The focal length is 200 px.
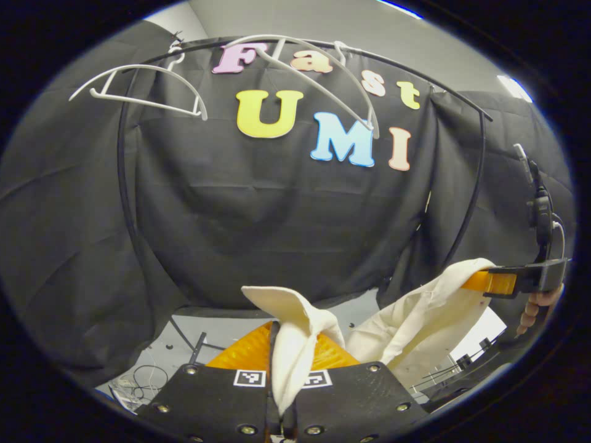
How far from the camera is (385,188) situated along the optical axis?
87.1 cm

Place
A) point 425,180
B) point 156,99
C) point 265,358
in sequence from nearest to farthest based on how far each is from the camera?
point 265,358 < point 156,99 < point 425,180

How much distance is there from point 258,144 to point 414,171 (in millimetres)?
761

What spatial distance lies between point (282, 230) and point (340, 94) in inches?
29.93

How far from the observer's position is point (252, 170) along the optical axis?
0.734m

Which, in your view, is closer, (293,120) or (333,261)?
(293,120)

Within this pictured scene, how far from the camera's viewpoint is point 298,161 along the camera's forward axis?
30.10 inches

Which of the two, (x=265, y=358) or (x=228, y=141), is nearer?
(x=265, y=358)

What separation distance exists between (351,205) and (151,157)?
0.914m

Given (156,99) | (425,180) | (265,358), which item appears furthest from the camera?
(425,180)

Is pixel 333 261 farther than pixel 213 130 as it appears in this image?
Yes

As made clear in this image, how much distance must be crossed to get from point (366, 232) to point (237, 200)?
646mm

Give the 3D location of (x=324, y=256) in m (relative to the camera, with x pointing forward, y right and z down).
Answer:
(0.951, 0.143, 0.198)

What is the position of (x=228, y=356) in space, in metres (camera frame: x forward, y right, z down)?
(0.076, -0.034, 0.081)

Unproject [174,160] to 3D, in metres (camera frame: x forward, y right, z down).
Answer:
(0.643, -0.476, -0.279)

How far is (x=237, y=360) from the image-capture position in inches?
2.91

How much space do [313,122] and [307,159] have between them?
0.192 m

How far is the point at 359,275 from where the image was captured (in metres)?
1.048

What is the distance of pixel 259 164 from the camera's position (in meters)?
0.734

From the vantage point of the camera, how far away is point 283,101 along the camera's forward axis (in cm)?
69.3

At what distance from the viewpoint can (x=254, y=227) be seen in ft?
2.653

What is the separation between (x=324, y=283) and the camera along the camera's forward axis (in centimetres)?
101.3

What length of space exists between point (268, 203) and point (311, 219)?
209mm
